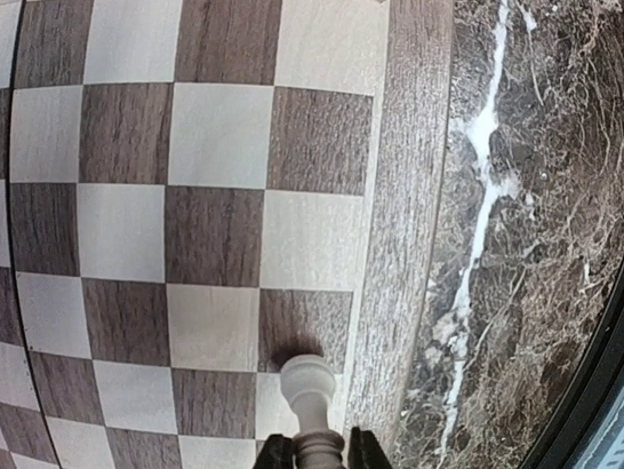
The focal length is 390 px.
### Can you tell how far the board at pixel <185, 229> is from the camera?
11.4 cm.

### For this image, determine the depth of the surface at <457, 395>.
16.8 cm.

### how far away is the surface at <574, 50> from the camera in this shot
13.9 cm.

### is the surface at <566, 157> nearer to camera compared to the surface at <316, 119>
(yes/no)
No.

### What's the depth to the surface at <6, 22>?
9.1 cm.

